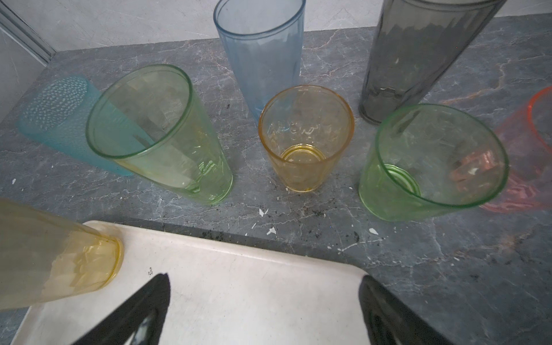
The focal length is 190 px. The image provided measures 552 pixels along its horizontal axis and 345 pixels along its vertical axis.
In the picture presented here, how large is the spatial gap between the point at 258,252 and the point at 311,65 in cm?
28.8

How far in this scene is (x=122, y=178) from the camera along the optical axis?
294 millimetres

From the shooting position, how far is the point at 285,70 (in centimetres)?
19.0

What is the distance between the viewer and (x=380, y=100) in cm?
22.4

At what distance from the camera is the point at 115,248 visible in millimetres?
233

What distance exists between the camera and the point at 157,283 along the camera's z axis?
0.090m

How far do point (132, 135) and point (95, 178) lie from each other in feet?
0.671

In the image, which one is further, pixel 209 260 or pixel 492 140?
pixel 209 260

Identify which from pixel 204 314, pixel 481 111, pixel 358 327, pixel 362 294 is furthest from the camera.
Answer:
pixel 481 111

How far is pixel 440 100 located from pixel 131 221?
44.6cm

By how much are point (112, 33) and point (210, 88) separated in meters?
0.328

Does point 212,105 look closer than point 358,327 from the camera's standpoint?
No

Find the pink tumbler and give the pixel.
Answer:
(533, 143)

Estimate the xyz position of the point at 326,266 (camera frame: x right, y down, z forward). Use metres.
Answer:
(0.062, 0.089, 0.198)

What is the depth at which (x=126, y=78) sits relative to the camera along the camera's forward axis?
0.158 metres

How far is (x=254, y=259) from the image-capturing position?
8.42 inches

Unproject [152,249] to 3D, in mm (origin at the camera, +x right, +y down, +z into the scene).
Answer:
(-139, 87, 238)

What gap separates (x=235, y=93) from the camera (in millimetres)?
328
